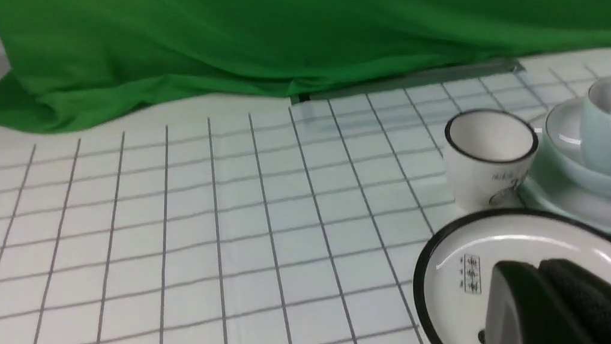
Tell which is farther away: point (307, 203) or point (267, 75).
Point (267, 75)

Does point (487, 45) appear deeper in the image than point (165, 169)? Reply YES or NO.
YES

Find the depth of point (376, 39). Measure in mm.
Approx. 660 millimetres

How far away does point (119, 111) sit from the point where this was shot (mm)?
Approx. 640 millimetres

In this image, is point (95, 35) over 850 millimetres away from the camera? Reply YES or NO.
NO

